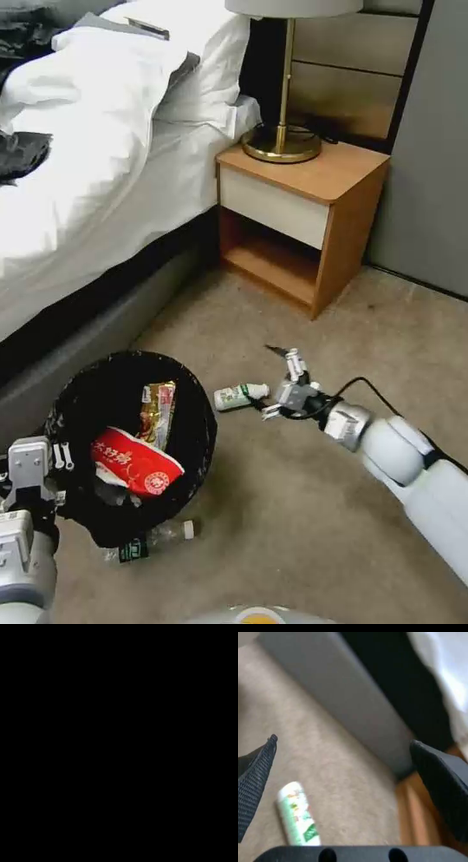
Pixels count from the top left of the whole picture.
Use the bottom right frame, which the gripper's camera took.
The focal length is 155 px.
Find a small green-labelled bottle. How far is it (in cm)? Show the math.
Location: (298, 814)
Edge pixels: (281, 821), (309, 812)
Span in the image = sqrt((309 - 281)^2 + (821 - 812)^2) = 29 px
Physical span: about 5.4 cm
Distance = focal length * physical span / span in the image = 155 * 5.4 / 29 = 28.9 cm
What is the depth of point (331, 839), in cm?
36.4
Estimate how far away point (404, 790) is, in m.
0.666
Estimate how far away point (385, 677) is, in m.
0.454
